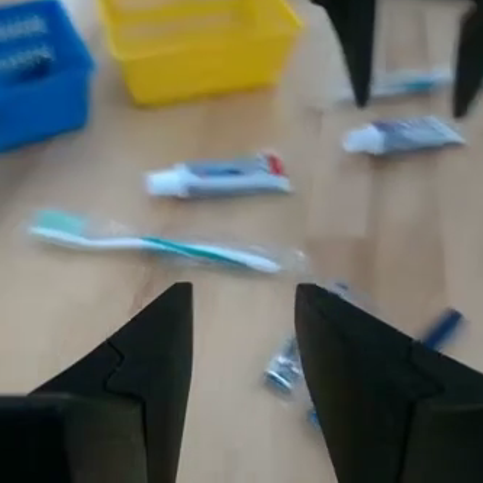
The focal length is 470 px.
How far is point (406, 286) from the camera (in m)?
0.295
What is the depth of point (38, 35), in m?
0.397
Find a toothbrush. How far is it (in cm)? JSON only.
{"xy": [60, 226], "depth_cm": 30.1}
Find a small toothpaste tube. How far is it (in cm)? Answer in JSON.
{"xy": [202, 179], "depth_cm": 32.0}
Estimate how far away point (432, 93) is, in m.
0.411
